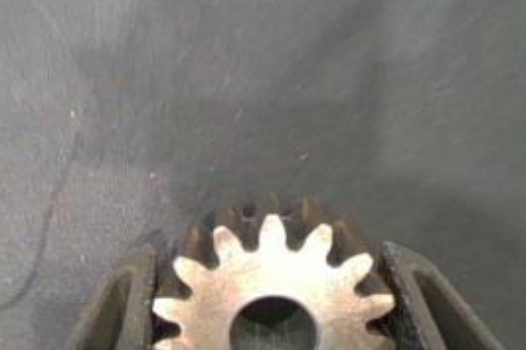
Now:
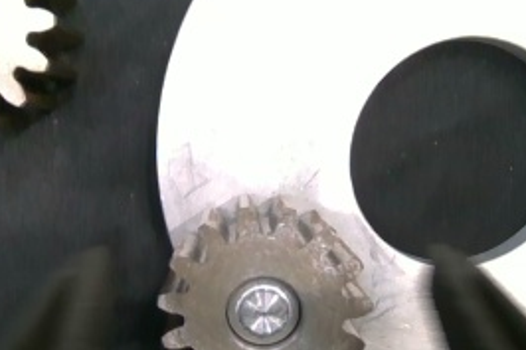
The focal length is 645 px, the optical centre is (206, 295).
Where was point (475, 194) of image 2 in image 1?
out of view
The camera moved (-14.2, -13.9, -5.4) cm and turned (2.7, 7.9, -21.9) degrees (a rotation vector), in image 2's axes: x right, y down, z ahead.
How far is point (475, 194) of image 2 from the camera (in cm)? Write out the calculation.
Same point in image 1: out of view, so can't triangulate
Estimated depth ~ 15.1 cm
